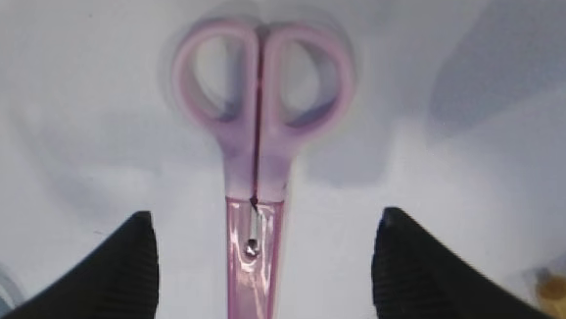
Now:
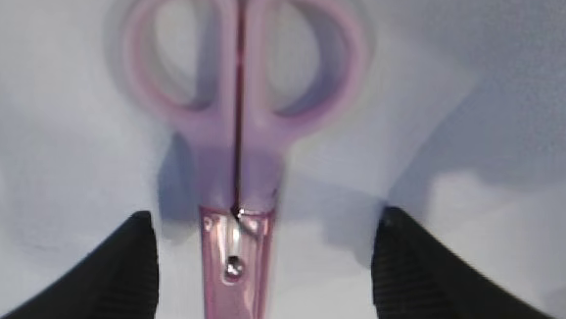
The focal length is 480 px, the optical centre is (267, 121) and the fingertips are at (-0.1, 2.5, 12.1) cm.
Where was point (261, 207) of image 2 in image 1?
[274, 198]
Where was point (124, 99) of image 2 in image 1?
[171, 114]
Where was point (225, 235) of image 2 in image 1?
[245, 221]
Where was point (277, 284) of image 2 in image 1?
[287, 265]
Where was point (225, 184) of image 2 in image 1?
[247, 179]
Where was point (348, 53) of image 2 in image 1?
[339, 80]
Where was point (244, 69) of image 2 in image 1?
[262, 91]
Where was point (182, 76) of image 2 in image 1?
[216, 96]
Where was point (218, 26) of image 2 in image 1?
[244, 59]
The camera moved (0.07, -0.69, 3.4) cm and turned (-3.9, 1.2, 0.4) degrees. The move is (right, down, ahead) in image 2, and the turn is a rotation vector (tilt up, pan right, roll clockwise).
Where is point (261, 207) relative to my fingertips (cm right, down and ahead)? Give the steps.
Match in image 1: (274, 198)
Lens distortion: small
With the camera's turn undone = (274, 198) rotated by (3.9, -1.2, -0.4) degrees = (264, 165)
Shift in y = 165 − 207 = -42 px
Pixels from centre = 165 − 121 = 44 px
Depth = (focal length × move down − pixels from centre × move ahead) ÷ shift = (480 × (-0.69) − 44 × 3.4) ÷ (-42) = (-331.2 − 149.6) ÷ (-42) = -480.8 ÷ (-42) = 11.4 cm
Right of the camera = (x − centre x) × depth ÷ focal length = (261 − 267) × 11.4 ÷ 480 = -0.1 cm
Down from the camera = (y − centre y) × depth ÷ focal length = (207 − 121) × 11.4 ÷ 480 = 2.0 cm
Offset = (right, down, depth) − fingertips = (-0.1, 2.0, 11.4) − (-0.1, 2.5, 12.1) = (0.0, -0.5, -0.7) cm
Would closing now pinch that exact spot? yes
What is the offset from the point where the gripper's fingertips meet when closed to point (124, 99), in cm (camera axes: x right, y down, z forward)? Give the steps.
Match in image 1: (171, 114)
Lens distortion: small
With the camera's turn undone = (171, 114) rotated by (3.9, -1.2, -0.4) degrees = (160, 82)
Shift in x = 160 − 124 = 36 px
Pixels from centre = 160 − 267 = -107 px
Depth = (focal length × move right − pixels from centre × move ahead) ÷ shift = (480 × 0.07 − (-107) × 3.4) ÷ 36 = (33.6 − (-363.8)) ÷ 36 = 397.4 ÷ 36 = 11.0 cm
Right of the camera = (x − centre x) × depth ÷ focal length = (124 − 267) × 11.0 ÷ 480 = -3.3 cm
Down from the camera = (y − centre y) × depth ÷ focal length = (99 − 121) × 11.0 ÷ 480 = -0.5 cm
Offset = (right, down, depth) − fingertips = (-3.3, -0.5, 11.0) − (-0.1, 2.5, 12.1) = (-3.2, -3.0, -1.1) cm
Would closing now pinch that exact spot? no
